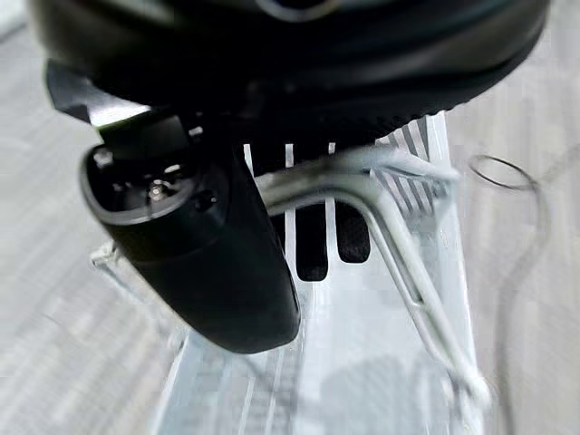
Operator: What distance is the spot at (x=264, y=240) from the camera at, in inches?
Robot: 2.7
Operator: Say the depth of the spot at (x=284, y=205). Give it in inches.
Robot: 4.0
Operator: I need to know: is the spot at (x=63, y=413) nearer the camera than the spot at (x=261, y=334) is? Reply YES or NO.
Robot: NO.
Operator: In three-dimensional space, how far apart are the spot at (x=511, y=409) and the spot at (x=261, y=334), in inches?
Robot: 25.2
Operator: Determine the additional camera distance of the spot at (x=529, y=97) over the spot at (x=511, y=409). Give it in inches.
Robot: 19.0
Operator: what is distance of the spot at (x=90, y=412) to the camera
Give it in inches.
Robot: 22.3
